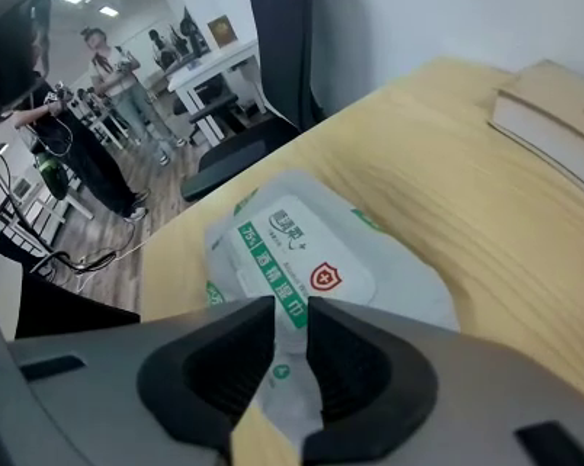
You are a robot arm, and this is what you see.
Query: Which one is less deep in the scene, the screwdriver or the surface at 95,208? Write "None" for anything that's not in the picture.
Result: None
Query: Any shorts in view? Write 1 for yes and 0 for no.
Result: 0
